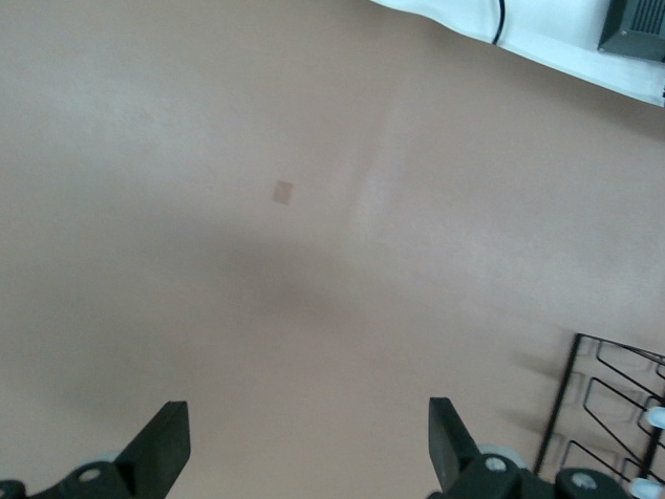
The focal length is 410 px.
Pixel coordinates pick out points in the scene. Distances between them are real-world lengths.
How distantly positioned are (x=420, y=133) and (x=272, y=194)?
8.48 inches

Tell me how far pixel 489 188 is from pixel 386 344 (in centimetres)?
25.0

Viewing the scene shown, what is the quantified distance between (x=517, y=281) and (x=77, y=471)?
531 millimetres

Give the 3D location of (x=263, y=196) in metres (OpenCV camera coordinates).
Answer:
(-0.095, -0.073, 0.564)

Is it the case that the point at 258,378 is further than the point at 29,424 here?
No

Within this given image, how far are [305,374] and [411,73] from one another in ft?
1.421

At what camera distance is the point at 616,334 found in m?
0.523

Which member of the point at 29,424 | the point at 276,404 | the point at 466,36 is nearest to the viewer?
the point at 466,36

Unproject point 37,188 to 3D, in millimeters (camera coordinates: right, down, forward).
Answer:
(-434, -90, 597)

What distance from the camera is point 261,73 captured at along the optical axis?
0.558m

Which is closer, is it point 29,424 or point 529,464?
point 529,464

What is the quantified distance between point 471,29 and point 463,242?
26.3 cm

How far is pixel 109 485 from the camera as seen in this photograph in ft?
0.325

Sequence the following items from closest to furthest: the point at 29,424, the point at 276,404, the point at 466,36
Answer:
1. the point at 466,36
2. the point at 276,404
3. the point at 29,424

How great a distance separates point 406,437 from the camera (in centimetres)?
55.5

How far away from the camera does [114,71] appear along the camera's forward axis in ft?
1.899

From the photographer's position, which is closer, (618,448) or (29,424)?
(618,448)

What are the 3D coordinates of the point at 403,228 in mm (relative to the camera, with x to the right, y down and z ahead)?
(95, -29, 546)

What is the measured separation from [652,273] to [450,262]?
258 mm

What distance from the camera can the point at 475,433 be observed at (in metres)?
0.546

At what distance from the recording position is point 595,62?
482mm

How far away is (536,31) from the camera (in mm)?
488

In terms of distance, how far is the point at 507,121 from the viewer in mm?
528
